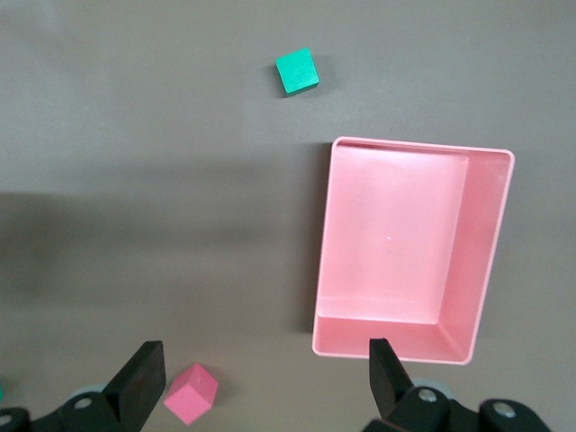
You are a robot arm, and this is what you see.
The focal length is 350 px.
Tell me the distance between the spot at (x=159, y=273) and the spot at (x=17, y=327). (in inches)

That's roughly 11.4 in.

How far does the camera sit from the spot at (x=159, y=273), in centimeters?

The spot at (x=159, y=273) sits about 60.0 cm away.

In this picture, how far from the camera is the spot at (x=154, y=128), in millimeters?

Its depth is about 545 mm.

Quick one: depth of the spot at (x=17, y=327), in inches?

The depth is 24.6 in.

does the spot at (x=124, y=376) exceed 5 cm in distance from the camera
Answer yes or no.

Yes.

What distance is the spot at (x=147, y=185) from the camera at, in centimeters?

It's 56.6 cm away.

